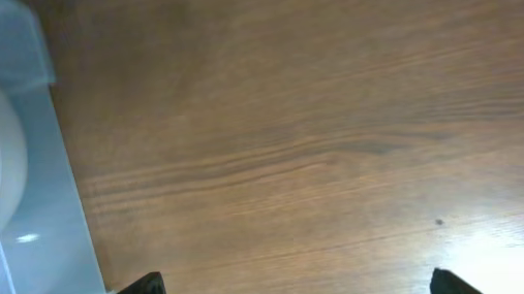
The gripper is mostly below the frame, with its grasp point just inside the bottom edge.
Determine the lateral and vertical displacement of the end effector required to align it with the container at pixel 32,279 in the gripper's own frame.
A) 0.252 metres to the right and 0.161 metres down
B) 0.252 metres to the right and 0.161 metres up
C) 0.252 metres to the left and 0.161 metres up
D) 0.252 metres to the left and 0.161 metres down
D) 0.252 metres to the left and 0.161 metres down
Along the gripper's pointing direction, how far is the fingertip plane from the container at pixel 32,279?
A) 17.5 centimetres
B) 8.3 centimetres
A) 17.5 centimetres
